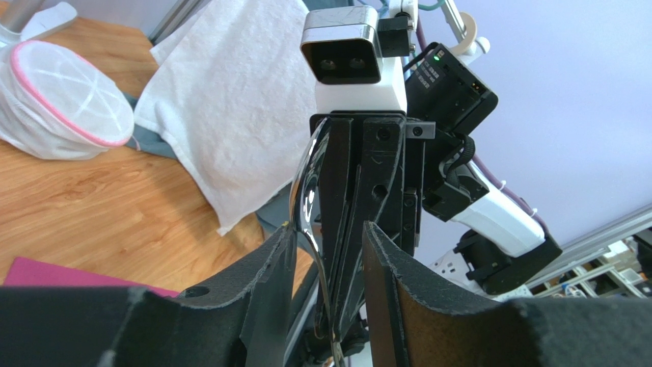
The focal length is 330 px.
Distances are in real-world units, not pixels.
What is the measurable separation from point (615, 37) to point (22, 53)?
985 mm

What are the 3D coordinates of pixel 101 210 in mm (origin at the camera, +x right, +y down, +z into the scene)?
(-323, 33, 461)

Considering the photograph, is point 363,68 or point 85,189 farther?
point 85,189

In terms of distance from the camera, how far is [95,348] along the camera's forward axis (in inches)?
1.16

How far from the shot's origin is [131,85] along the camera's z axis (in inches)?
25.76

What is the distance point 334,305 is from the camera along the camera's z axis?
0.577 ft

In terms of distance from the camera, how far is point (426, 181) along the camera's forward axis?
0.300m

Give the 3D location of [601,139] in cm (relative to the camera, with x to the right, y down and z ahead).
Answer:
(58.8, -10.3, 70.9)

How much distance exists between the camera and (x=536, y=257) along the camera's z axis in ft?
1.427

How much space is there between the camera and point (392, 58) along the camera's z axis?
0.195 m

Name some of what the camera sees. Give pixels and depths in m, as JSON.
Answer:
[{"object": "spoon", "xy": [304, 194], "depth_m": 0.206}]

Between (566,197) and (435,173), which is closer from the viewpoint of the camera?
(435,173)

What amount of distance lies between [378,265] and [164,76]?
2.082ft

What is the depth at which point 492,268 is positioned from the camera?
18.55 inches

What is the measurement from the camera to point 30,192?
40.1cm

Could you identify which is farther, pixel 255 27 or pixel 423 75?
pixel 255 27

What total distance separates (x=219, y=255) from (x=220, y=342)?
584mm

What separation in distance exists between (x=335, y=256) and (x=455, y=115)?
0.152 metres
